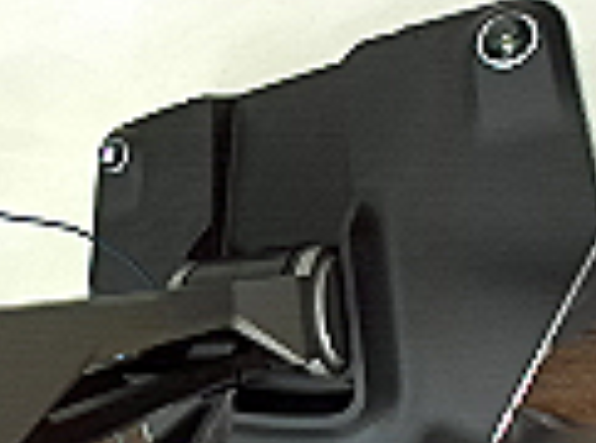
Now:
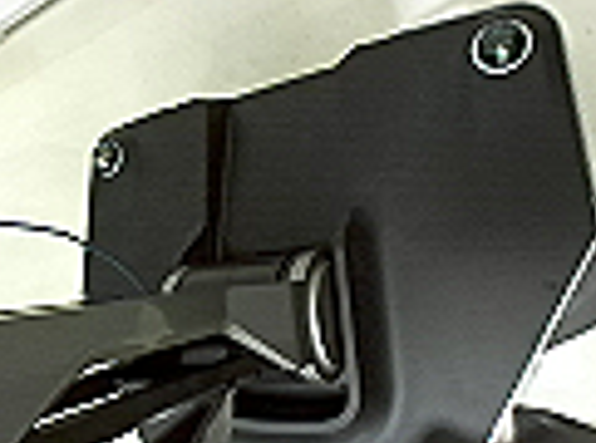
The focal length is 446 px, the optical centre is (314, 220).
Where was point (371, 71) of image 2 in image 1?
[377, 66]
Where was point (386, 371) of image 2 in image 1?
[392, 366]
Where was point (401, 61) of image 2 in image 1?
[406, 57]
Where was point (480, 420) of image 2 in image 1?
[484, 417]
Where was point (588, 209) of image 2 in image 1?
[595, 205]
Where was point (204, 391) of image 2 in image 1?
[208, 386]
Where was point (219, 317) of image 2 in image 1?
[226, 312]
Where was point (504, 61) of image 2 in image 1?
[509, 56]
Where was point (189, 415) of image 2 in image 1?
[194, 411]
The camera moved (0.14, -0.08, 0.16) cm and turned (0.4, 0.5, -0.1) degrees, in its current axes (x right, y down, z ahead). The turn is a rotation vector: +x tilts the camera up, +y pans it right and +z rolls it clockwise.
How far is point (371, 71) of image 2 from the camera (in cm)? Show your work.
Same point in image 1: (377, 66)
Lens distortion: small
Corrected for the turn = (377, 66) rotated by (-0.4, -0.5, 0.1) degrees = (373, 70)
Shift in x = 373 − 371 = 2 px, too small to triangulate
Estimated depth ≈ 47.7 cm
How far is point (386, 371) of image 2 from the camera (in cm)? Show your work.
Same point in image 1: (392, 366)
Lens distortion: small
Corrected for the turn = (392, 366) rotated by (-0.4, -0.5, 0.1) degrees = (388, 369)
Shift in x = 388 − 386 = 2 px, too small to triangulate
Estimated depth ≈ 41.3 cm
